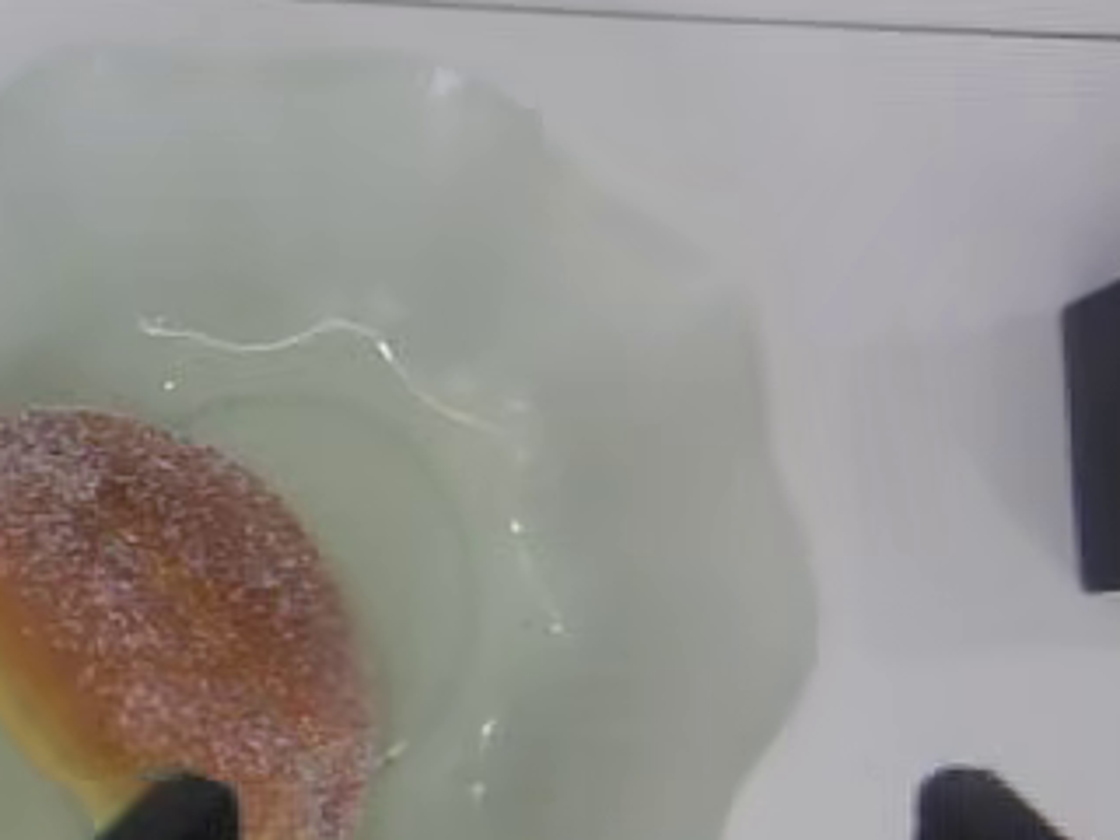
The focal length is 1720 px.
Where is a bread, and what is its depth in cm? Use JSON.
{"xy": [141, 624], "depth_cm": 31.3}
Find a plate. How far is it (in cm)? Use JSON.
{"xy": [614, 362], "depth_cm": 37.1}
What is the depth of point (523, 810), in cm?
37.1
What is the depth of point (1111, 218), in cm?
43.2
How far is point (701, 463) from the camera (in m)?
0.36
